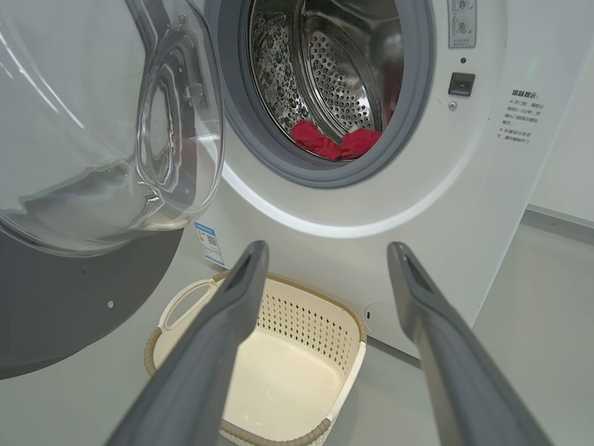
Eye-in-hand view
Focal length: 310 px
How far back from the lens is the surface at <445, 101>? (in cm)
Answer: 30.1 centimetres
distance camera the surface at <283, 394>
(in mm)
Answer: 483 millimetres
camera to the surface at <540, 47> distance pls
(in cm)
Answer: 22.7 centimetres
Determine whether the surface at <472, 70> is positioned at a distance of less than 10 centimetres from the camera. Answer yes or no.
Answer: no
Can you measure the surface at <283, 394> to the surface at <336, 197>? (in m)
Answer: 0.325 metres
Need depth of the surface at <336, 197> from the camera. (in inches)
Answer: 17.6 inches
